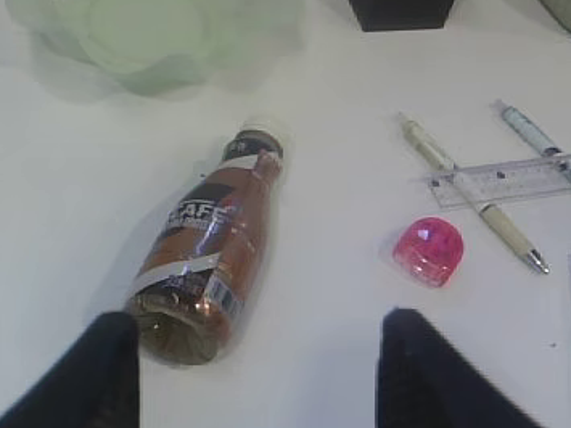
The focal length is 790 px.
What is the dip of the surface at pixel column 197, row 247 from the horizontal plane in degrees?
8
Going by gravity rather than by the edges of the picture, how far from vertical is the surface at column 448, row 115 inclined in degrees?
90
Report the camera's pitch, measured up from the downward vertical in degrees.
38
